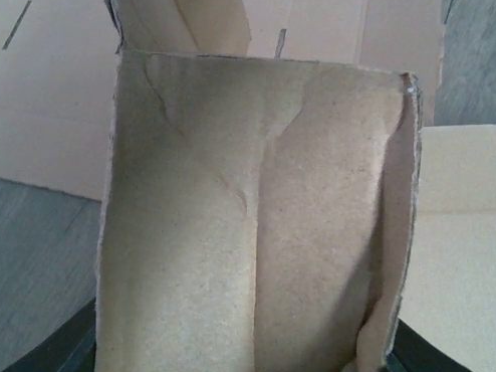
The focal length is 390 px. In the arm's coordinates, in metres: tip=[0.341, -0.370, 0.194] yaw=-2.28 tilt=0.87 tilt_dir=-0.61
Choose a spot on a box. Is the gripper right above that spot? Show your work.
Box: pixel (260, 199)
Going straight down, the gripper lands at: (232, 296)
Error right in the picture ≈ 0.009 m
Error up in the picture ≈ 0.012 m
Picture right, in the arm's axes = (cos(yaw), sin(yaw)) = (cos(-2.28), sin(-2.28)) = (-0.651, -0.759)
Picture up, in the arm's axes = (-sin(yaw), cos(yaw)) = (0.759, -0.651)
Move = error right × picture right + error up × picture up = 0.009 × (-0.651, -0.759) + 0.012 × (0.759, -0.651) = (0.003, -0.015) m
New position = tip + move = (0.341, -0.370) + (0.003, -0.015) = (0.344, -0.385) m
Distance to move = √(0.003² + (-0.015)²) = 0.015 m
Lined up (within 0.02 m)? 0.015 < 0.02, so yes
